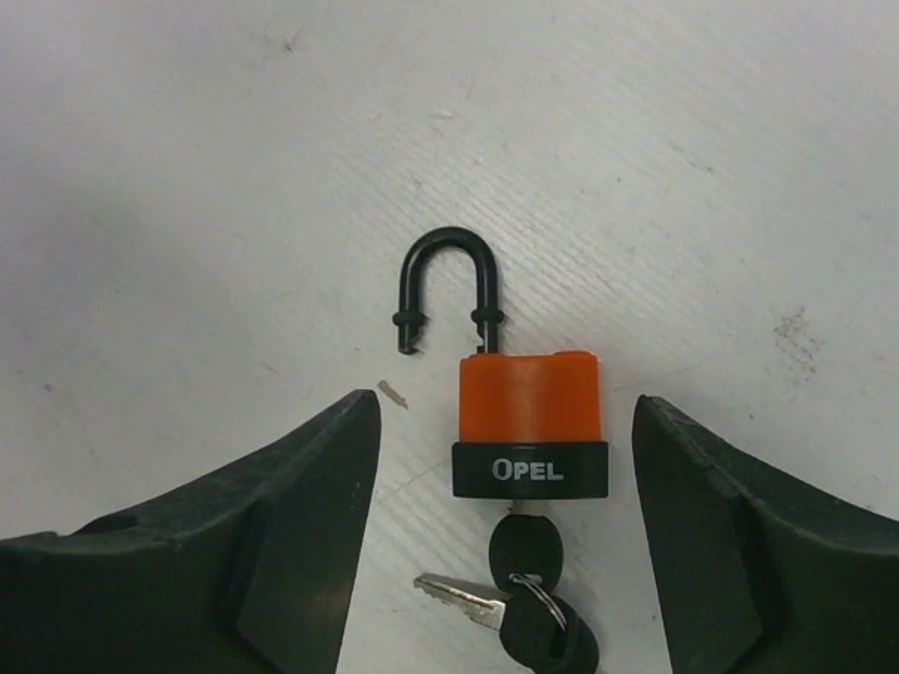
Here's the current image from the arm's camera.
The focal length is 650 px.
[request] The black key at pixel [524, 552] is how far from the camera, in mm? Number only.
[reply] 194
[request] Along the approach vector, what's the offset from the TCP to the padlock at pixel [532, 449], in mm? Number only.
[reply] 10
[request] How much left-right adjustment before the fingers are lined up with the padlock at pixel [532, 449], in mm? Number only. Use signs: + is right.
[reply] 8
[request] Find the left/right offset of the black key at pixel [524, 552] relative to the tips of the gripper. In mm, please. Number only. Count right as positive.
[reply] 5
